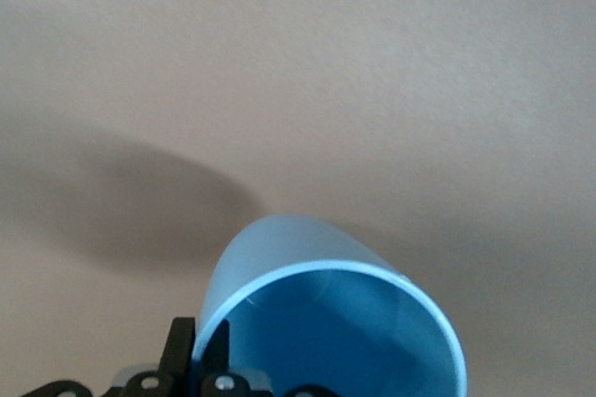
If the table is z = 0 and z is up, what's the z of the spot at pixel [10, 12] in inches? approx. 0.0 in
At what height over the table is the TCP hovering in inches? approx. 5.0 in
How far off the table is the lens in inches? approx. 10.6 in
